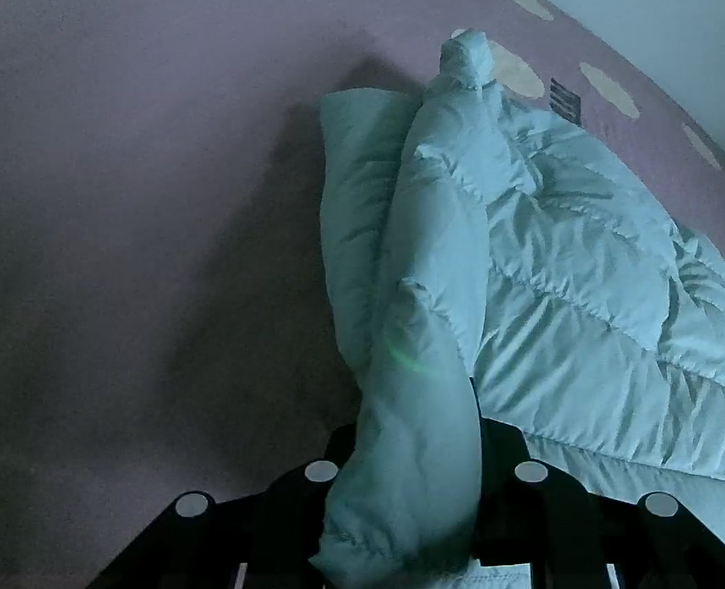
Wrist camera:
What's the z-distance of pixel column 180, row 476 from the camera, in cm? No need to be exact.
I'd say 11 centimetres.
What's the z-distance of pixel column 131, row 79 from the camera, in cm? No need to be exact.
I'd say 18 centimetres.
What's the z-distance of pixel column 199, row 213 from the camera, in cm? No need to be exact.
I'd say 16 centimetres.
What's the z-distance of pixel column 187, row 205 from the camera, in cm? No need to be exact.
I'd say 16 centimetres.
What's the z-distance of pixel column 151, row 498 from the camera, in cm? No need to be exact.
I'd say 11 centimetres.
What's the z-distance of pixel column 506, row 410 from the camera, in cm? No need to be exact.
I'd say 12 centimetres.
